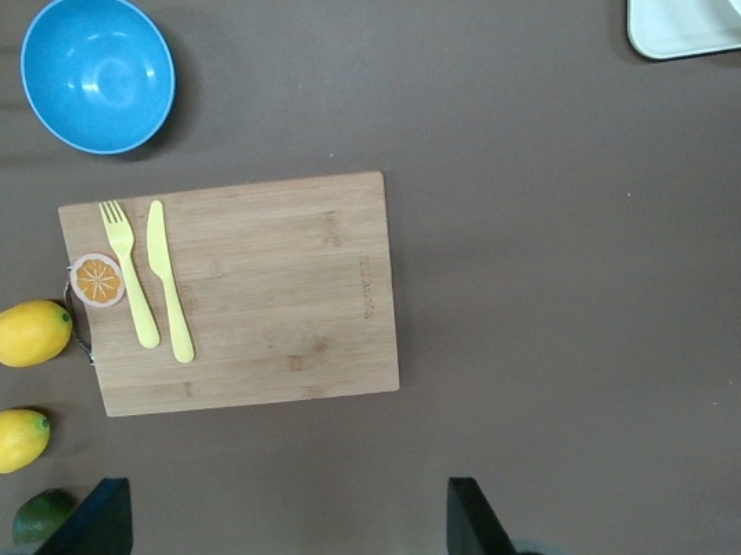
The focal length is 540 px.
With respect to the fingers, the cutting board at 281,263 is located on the left.
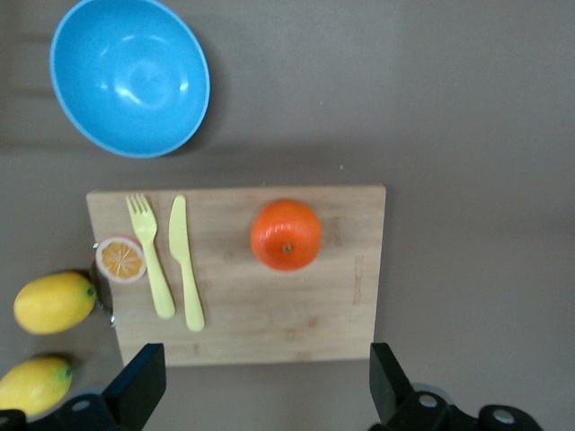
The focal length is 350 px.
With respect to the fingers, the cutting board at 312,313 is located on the right.
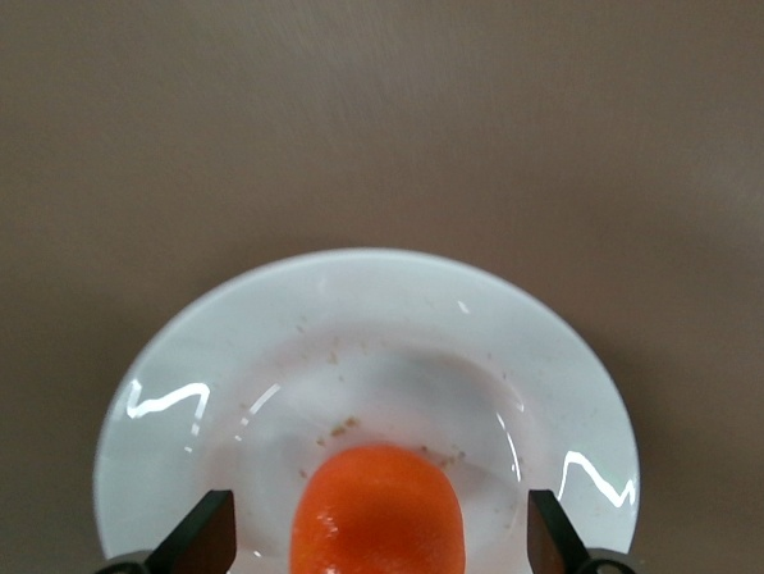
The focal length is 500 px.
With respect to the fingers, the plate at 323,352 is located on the left.
